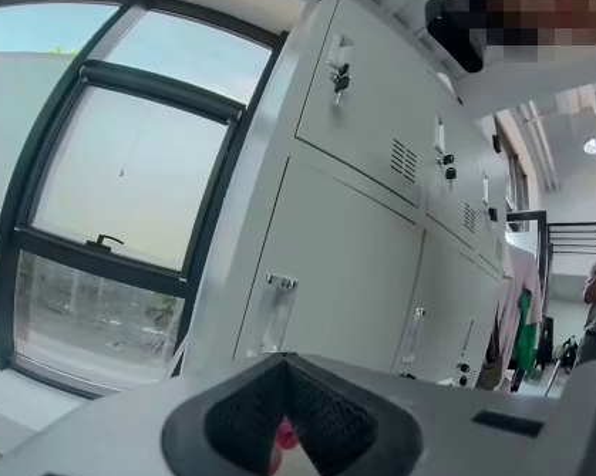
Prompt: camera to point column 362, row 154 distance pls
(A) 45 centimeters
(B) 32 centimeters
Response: (B) 32 centimeters

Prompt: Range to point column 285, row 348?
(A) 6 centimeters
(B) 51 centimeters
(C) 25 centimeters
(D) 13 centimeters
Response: (C) 25 centimeters

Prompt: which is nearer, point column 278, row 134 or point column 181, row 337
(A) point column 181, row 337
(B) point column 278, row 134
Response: (B) point column 278, row 134

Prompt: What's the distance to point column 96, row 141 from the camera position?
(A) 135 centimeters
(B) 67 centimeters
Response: (B) 67 centimeters

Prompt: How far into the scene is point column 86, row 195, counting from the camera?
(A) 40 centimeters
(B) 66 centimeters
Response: (B) 66 centimeters

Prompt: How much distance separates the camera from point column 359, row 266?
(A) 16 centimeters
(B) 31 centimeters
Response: (B) 31 centimeters

